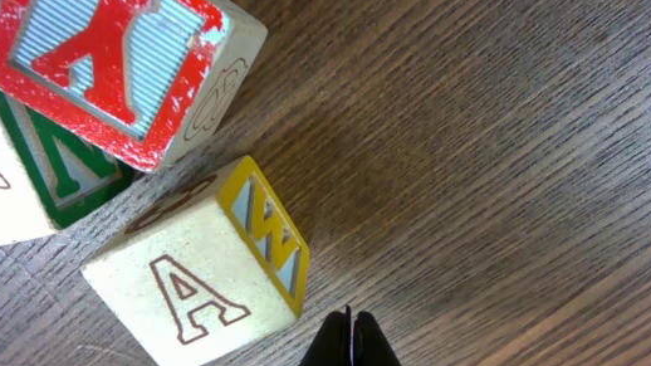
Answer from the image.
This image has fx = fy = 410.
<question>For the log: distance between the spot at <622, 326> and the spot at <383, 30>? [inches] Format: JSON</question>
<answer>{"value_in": 4.2}</answer>
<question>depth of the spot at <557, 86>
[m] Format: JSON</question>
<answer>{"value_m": 0.091}</answer>
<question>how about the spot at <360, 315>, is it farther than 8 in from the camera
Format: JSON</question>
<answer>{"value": false}</answer>
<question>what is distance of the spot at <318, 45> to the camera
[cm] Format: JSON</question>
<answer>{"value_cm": 9.1}</answer>
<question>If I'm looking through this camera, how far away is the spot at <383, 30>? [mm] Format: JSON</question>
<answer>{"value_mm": 89}</answer>
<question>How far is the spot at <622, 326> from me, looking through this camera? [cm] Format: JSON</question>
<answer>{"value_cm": 11.1}</answer>
